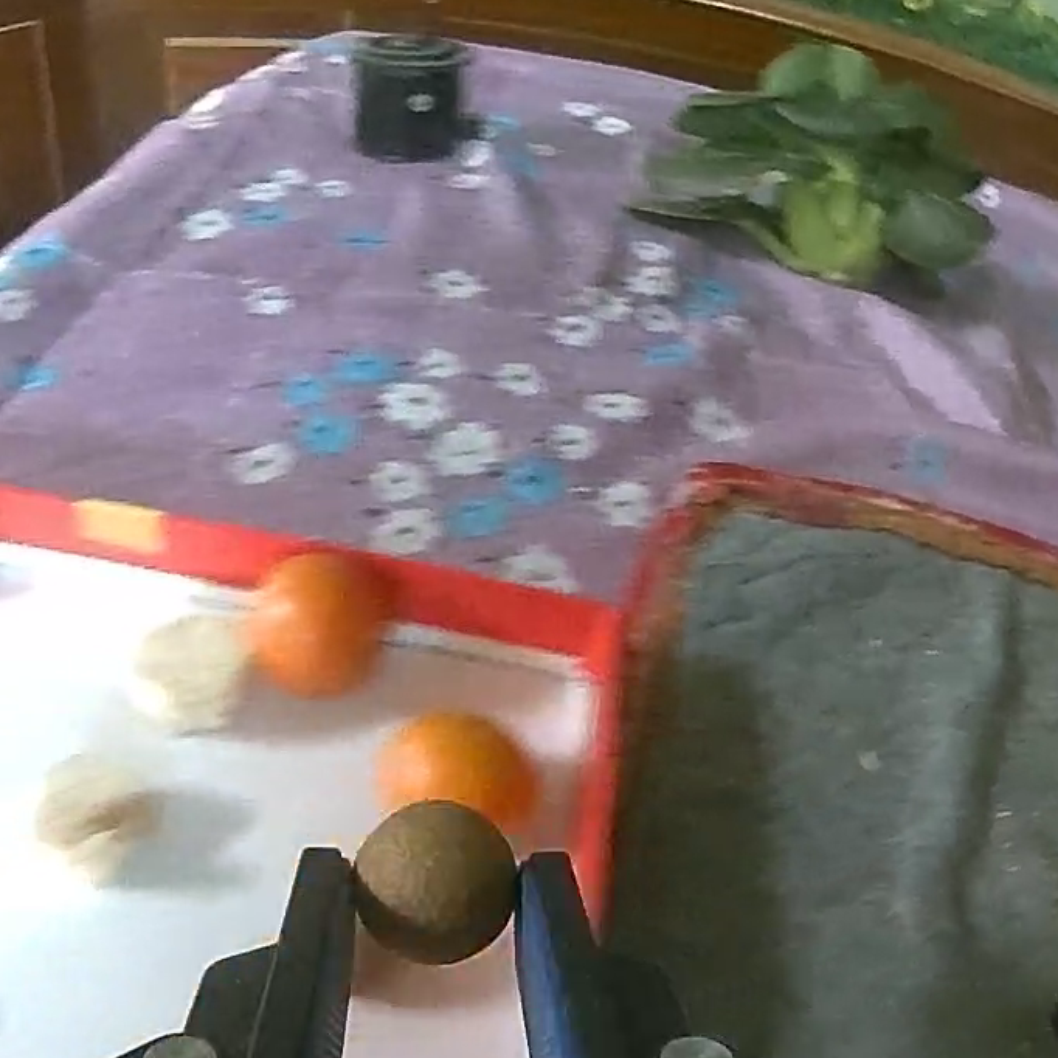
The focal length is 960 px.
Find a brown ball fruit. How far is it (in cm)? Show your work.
Location: (436, 872)
Opposite edges: (378, 941), (493, 826)
Span in the image = √((493 - 378)² + (941 - 826)²) = 163 px
Physical span ≈ 2.0 cm
Distance from the camera = focal length · physical span / span in the image = 960 · 2.0 / 163 = 11.8 cm
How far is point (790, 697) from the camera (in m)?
0.25
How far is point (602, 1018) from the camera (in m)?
0.09
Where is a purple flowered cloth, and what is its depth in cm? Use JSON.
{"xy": [461, 360], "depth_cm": 34.9}
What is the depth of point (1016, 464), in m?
0.32
